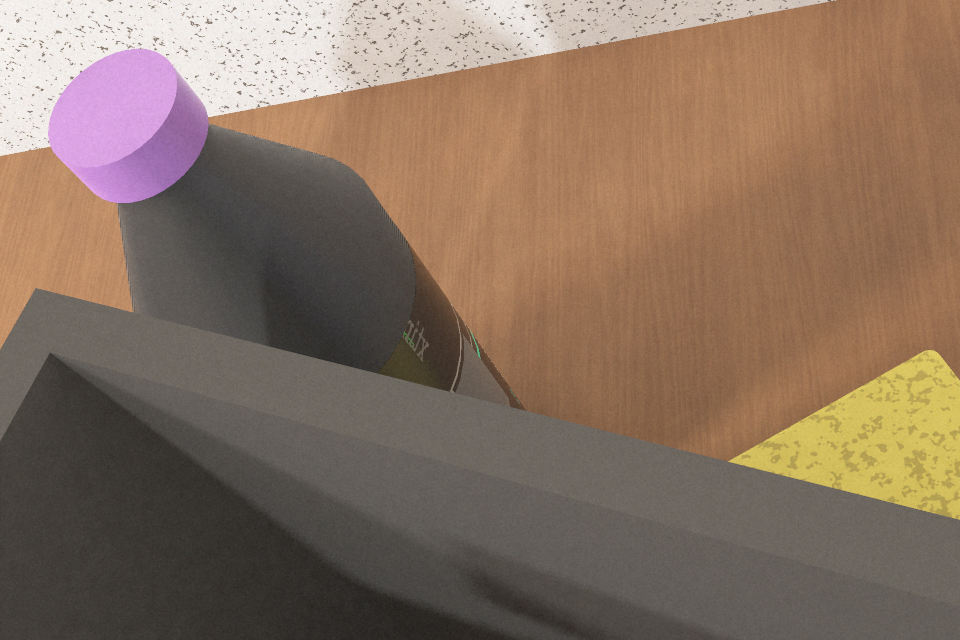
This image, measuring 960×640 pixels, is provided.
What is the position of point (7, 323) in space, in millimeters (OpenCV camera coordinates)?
(-194, 1, 553)

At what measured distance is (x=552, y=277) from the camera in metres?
0.476

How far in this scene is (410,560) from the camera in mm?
274

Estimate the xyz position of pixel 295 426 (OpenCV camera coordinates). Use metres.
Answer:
(-0.029, 0.017, 0.211)

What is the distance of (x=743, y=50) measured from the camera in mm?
497

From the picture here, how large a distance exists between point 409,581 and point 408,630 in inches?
2.96

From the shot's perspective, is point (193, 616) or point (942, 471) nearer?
point (193, 616)

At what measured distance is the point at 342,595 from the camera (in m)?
0.334

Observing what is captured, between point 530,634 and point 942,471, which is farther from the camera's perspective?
point 942,471

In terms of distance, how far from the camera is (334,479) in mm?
234

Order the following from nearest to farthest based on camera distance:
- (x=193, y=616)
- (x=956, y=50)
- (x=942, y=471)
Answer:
(x=193, y=616), (x=942, y=471), (x=956, y=50)

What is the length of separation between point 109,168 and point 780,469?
0.213 meters

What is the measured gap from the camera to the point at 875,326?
42.6 cm

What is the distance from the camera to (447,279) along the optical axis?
490mm

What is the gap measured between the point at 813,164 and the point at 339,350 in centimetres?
22.0

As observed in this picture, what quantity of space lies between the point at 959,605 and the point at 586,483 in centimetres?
5.1

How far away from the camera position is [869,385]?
1.285 feet

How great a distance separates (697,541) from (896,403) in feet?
0.735

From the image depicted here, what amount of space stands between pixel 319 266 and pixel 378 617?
0.103 m

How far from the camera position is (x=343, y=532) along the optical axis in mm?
275

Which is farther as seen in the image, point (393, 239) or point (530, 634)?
point (393, 239)

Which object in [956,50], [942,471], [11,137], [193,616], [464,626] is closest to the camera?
[193,616]

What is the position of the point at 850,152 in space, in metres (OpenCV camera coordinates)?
(0.127, -0.057, 0.460)
